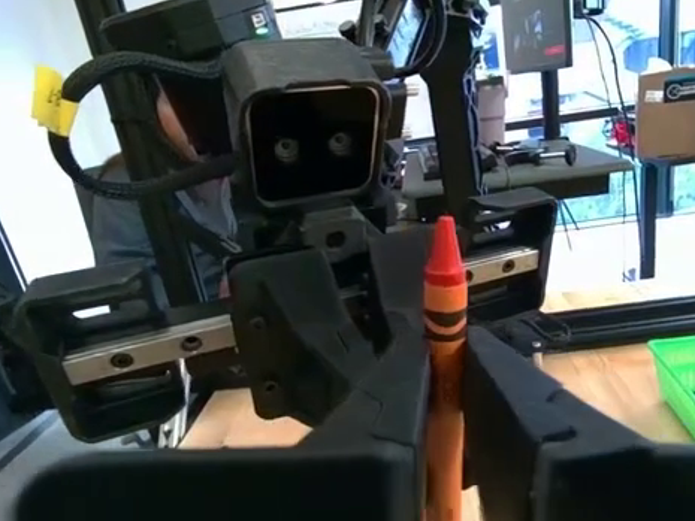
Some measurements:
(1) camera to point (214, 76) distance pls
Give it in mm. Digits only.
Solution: 199
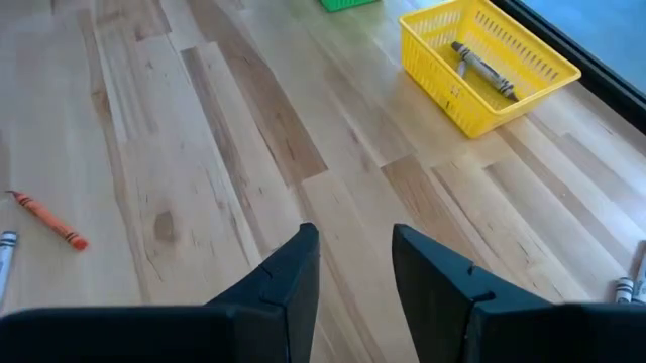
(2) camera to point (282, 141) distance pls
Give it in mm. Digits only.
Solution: 329
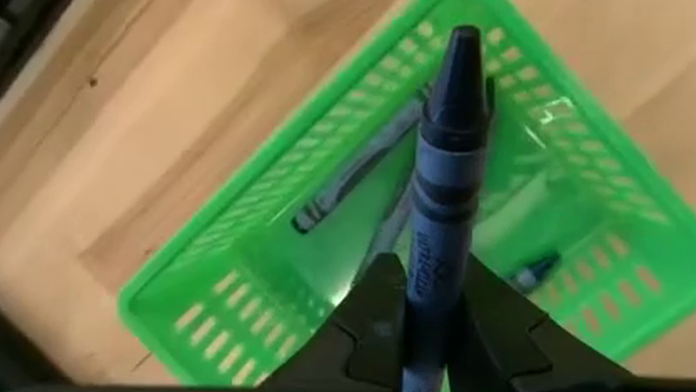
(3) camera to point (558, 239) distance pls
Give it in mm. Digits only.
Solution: 199
